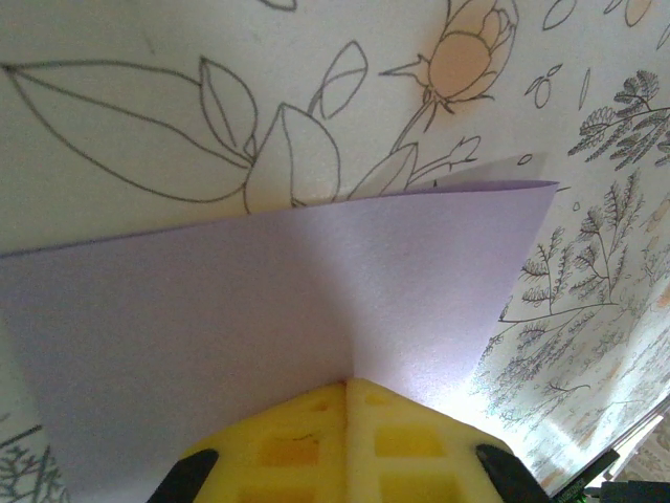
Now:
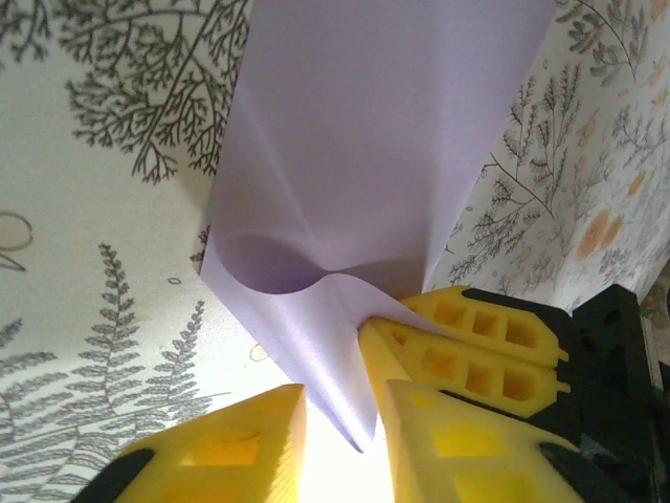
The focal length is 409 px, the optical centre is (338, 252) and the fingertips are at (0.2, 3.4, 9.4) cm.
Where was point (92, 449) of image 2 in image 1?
out of view
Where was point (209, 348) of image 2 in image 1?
out of view
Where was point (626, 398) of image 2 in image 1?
out of view
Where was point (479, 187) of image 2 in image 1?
[496, 351]
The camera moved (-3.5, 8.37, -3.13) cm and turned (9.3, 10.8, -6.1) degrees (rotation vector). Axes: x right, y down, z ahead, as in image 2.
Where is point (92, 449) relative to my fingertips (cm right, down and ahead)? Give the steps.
In image 1: out of view, so can't triangulate
Depth by eye ≈ 10.3 cm
Right of the camera = (x − centre x) × depth ÷ focal length = (92 − 338) × 10.3 ÷ 409 = -6.2 cm
Down from the camera = (y − centre y) × depth ÷ focal length = (449 − 252) × 10.3 ÷ 409 = 5.0 cm
From the fingertips = (right, down, depth) − fingertips = (-6.2, 5.0, 10.3) − (0.2, 3.4, 9.4) = (-6.4, 1.6, 0.9) cm
Would closing now pinch that exact spot? no
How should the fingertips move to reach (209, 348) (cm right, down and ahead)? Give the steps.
In image 1: out of view, so can't triangulate
Depth by eye ≈ 11.3 cm
Right of the camera = (x − centre x) × depth ÷ focal length = (209 − 338) × 11.3 ÷ 409 = -3.6 cm
Down from the camera = (y − centre y) × depth ÷ focal length = (348 − 252) × 11.3 ÷ 409 = 2.7 cm
From the fingertips = (right, down, depth) − fingertips = (-3.6, 2.7, 11.3) − (0.2, 3.4, 9.4) = (-3.8, -0.7, 1.9) cm
Would closing now pinch that exact spot? no
